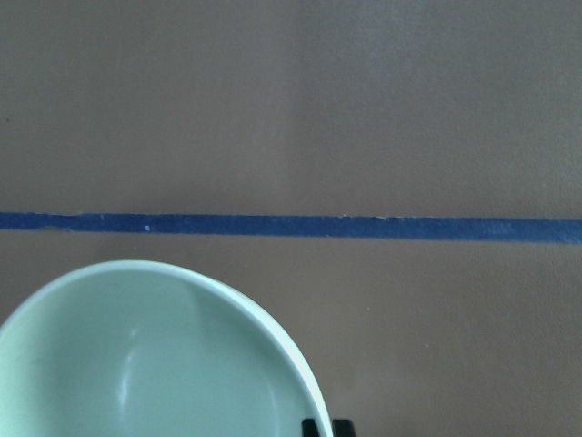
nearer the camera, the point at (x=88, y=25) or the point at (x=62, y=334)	point at (x=62, y=334)
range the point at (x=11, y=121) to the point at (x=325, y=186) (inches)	7.2
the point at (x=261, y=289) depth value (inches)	7.9
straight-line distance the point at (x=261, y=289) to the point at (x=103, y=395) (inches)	3.3
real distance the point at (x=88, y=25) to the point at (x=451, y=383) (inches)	10.1
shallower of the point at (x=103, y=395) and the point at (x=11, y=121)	point at (x=103, y=395)
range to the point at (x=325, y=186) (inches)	7.8
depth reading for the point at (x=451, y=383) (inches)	7.1
